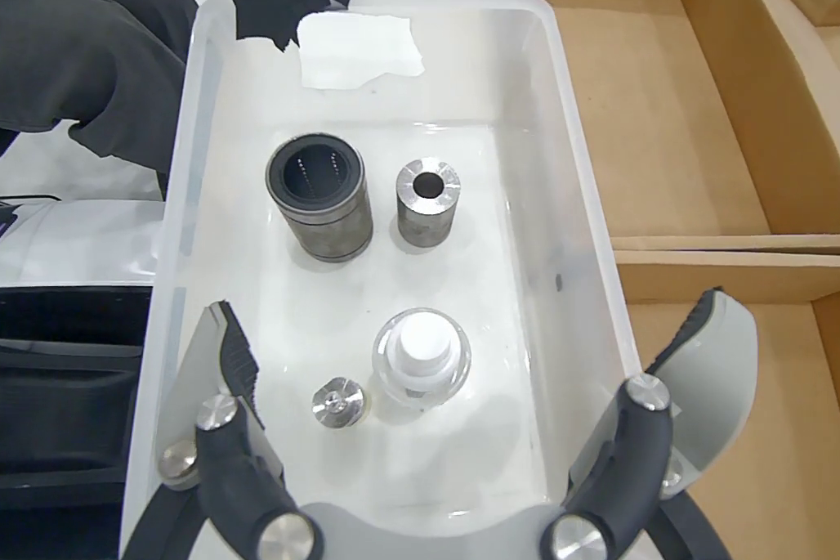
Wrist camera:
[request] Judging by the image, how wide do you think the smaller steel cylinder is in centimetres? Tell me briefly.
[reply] The smaller steel cylinder: about 4 centimetres.
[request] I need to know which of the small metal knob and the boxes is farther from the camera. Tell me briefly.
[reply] The boxes, by depth.
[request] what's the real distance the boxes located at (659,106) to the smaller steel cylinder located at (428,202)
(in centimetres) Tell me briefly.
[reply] Looks like 25 centimetres.
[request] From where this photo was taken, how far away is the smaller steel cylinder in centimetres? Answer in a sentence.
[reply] The smaller steel cylinder sits about 23 centimetres away.
